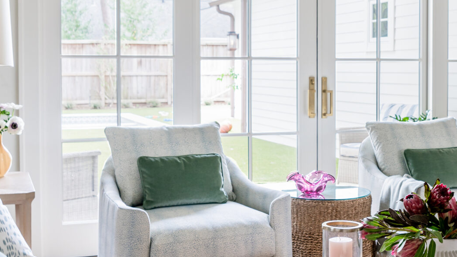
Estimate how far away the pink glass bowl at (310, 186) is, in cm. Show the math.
Edge pixels: (286, 179), (335, 179)
Physical span ≈ 22.9 cm
Apparent span = 335 − 286 = 49 px
Focal length ≈ 740 px
Depth = focal length × physical span ÷ apparent span = 740 × 22.9 ÷ 49 = 345.8 cm
